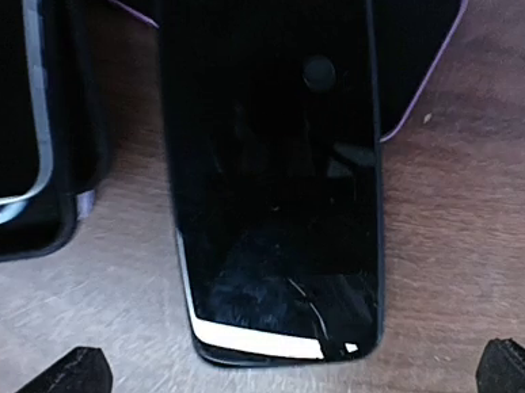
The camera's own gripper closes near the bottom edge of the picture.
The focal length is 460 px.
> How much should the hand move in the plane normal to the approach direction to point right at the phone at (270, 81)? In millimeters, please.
7 millimeters to the left, 41 millimeters up
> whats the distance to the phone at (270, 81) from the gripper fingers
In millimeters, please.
94 millimeters
